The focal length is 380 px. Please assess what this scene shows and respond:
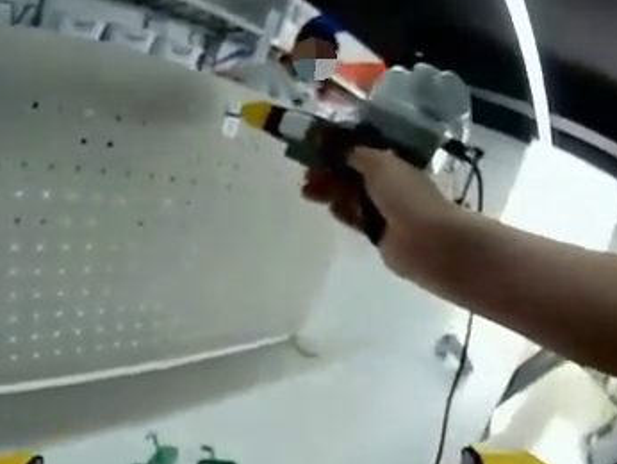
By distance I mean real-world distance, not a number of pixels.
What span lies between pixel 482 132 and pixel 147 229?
19.518 feet

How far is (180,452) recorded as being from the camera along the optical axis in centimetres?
33.7

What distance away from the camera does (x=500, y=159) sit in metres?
5.150

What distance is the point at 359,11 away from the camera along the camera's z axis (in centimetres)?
339.0

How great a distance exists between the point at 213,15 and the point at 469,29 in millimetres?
2448

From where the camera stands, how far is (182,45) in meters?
2.087

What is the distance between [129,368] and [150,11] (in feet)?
9.124

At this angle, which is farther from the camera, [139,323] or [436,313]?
[436,313]

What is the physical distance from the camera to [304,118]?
0.291 m

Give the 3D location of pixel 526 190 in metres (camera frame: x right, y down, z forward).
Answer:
(3.221, -0.695, 4.891)

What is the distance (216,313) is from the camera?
50.1 centimetres

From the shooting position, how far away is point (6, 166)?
0.236m

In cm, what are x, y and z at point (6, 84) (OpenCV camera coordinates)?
(-22.6, -12.7, 21.1)

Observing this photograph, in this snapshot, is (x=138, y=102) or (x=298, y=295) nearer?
(x=138, y=102)

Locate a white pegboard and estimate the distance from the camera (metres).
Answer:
[56, 209], 0.285 metres

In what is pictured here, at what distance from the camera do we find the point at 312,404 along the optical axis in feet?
1.681

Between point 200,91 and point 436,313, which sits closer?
point 200,91

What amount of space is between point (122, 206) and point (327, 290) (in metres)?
0.722
